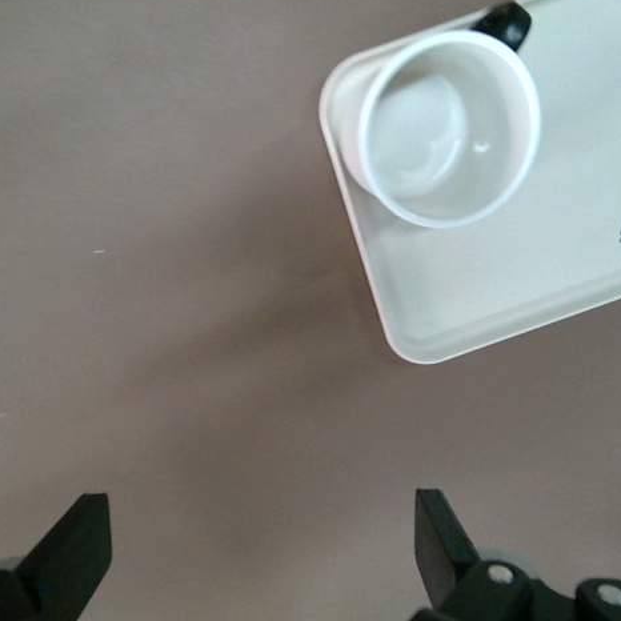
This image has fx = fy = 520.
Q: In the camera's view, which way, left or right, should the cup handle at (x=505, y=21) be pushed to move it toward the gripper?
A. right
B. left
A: B. left
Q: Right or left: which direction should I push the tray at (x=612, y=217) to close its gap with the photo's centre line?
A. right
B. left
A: B. left
